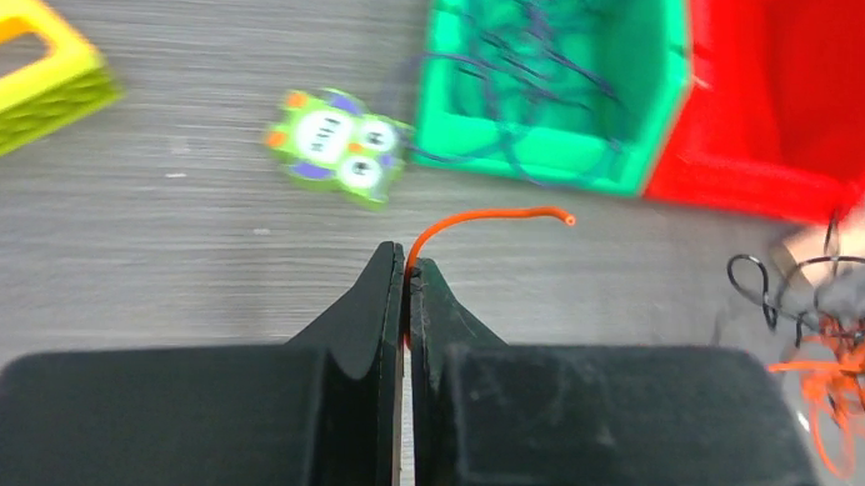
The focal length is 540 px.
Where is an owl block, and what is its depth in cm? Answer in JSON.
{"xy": [339, 144], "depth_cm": 28.4}
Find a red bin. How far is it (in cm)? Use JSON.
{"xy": [803, 116], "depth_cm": 32.5}
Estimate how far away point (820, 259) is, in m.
0.301
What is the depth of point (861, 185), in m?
0.279
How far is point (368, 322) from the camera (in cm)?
9.4
